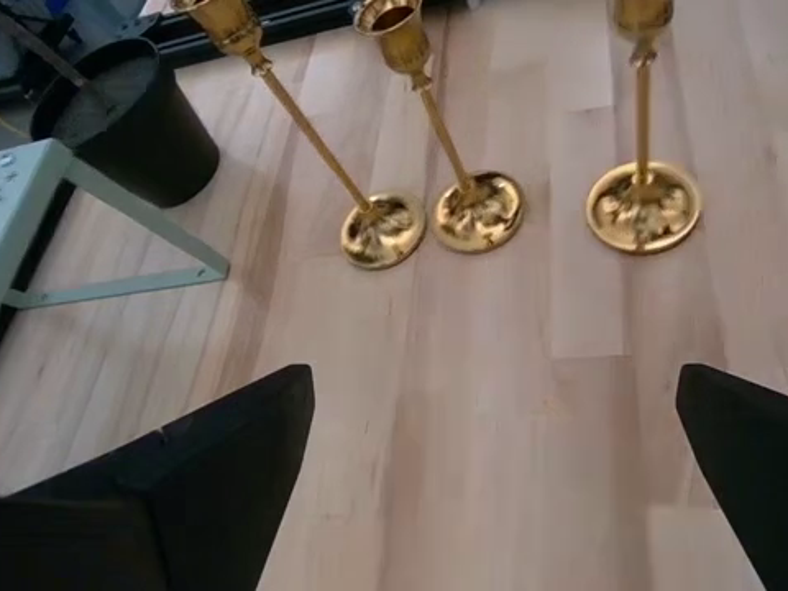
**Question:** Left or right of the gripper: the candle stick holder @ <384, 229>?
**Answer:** left

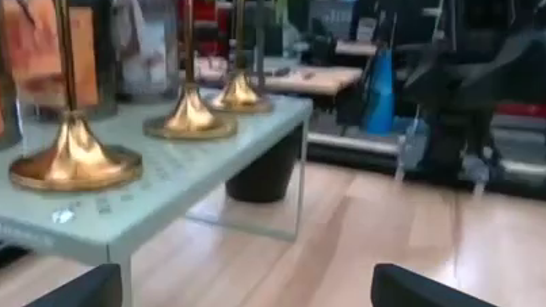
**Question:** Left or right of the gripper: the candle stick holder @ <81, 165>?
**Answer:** left

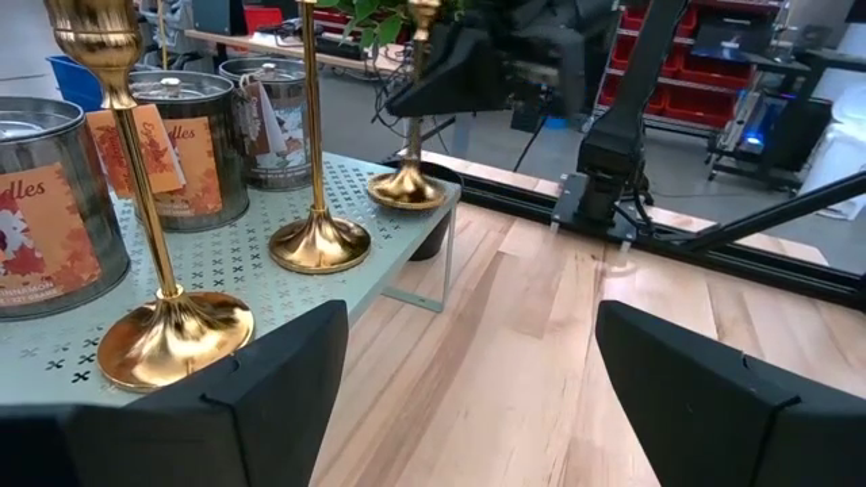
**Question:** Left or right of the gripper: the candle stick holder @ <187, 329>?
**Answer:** left

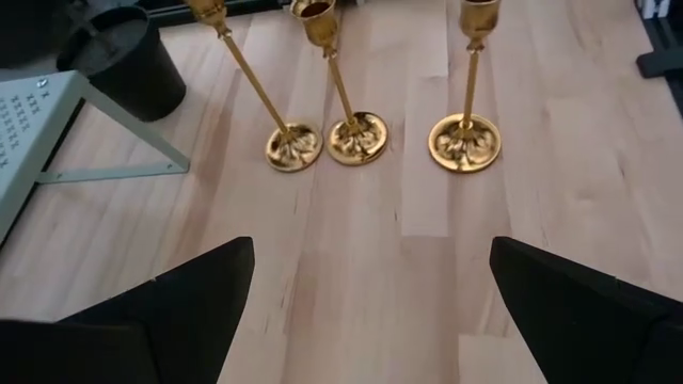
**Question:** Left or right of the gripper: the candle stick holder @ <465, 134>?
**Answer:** right

